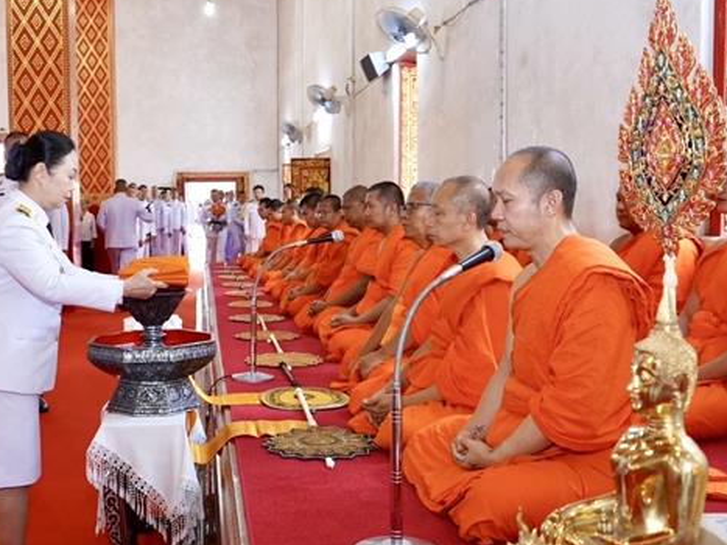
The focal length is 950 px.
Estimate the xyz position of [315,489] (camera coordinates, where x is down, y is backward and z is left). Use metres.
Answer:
(0.71, -3.09, 0.16)

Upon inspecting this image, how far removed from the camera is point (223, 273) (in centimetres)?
1192

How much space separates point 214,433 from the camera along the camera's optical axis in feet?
13.9

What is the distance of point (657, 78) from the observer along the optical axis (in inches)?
64.8

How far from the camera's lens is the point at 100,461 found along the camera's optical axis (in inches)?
119

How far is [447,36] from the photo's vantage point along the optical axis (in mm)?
7608

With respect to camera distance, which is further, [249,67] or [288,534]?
[249,67]

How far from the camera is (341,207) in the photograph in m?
8.20

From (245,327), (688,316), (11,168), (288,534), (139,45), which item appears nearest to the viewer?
(288,534)

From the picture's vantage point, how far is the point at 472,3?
6928mm

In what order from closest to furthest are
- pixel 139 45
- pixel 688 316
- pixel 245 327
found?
pixel 688 316 < pixel 245 327 < pixel 139 45

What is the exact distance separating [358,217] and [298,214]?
3569 mm

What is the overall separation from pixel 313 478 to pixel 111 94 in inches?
510

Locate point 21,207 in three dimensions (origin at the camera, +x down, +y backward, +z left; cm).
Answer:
(-22, -319, 117)

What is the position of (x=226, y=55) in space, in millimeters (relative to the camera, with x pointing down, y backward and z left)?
(-4711, -20474, 2974)

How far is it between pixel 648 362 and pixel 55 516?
3231 mm

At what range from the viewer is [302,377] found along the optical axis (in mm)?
4943

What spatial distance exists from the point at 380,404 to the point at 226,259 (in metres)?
13.4

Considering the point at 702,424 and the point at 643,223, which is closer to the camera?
the point at 643,223

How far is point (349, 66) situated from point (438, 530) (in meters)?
9.94

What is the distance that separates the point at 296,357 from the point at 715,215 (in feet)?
7.77

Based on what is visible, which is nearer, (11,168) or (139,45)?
(11,168)

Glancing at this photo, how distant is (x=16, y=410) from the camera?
3.19 metres
